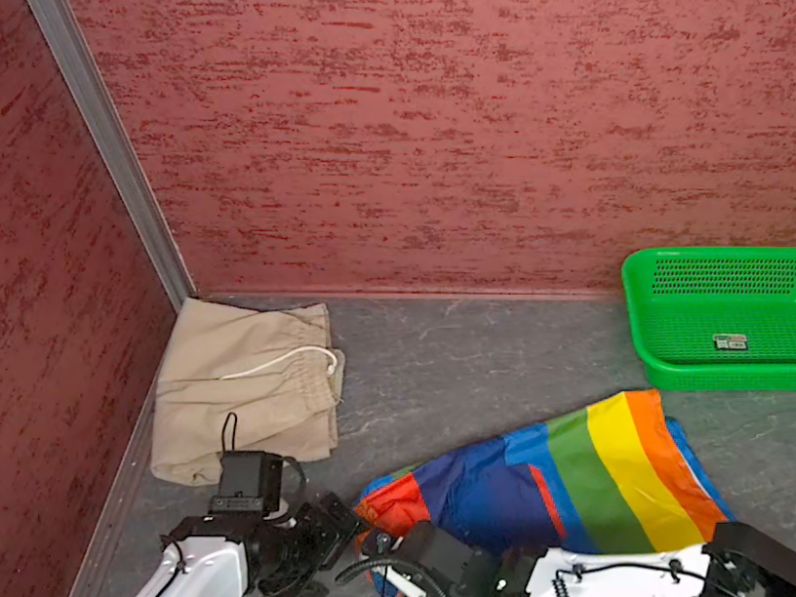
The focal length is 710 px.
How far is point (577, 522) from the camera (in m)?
0.953
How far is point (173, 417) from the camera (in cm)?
105.0
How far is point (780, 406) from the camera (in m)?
1.101
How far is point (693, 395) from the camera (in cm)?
111.6
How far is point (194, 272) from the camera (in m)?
1.242
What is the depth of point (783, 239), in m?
1.181
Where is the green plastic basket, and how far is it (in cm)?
(790, 321), 121.2 cm
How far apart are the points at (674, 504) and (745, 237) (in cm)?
48.9
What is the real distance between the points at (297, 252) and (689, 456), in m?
0.720
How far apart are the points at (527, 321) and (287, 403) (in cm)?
42.5
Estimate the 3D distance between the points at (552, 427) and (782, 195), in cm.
52.4
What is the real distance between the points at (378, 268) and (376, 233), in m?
0.076
